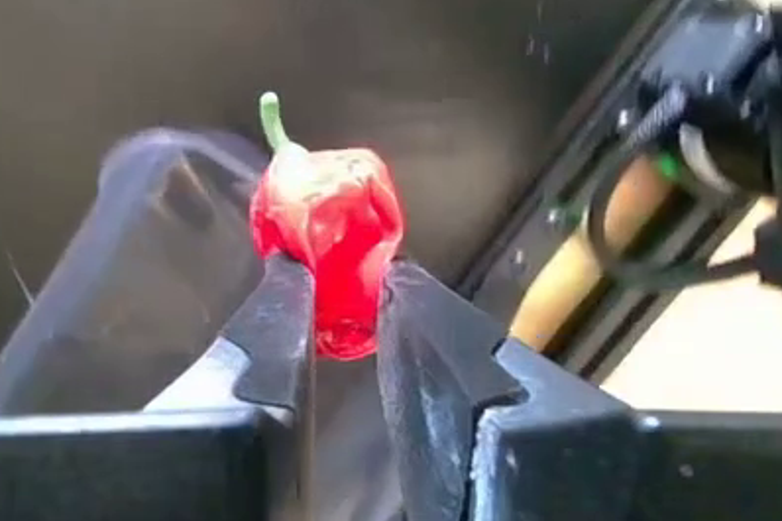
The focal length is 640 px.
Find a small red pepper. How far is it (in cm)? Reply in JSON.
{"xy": [329, 219], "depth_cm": 10.6}
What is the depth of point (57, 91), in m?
0.265
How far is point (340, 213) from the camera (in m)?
0.107
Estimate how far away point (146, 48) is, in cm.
25.9
